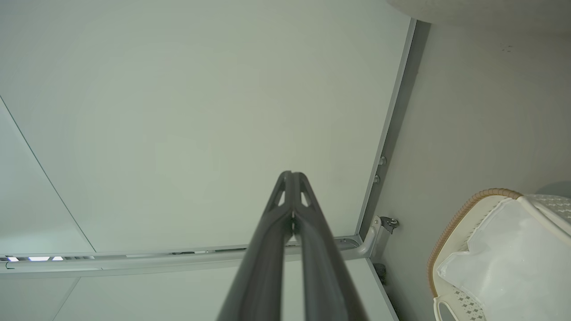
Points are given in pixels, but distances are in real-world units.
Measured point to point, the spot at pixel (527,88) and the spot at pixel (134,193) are 1059 millimetres apart.
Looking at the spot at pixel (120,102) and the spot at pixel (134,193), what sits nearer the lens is the spot at pixel (120,102).
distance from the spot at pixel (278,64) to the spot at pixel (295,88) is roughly 83 millimetres
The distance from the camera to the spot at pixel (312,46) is 607 millimetres.
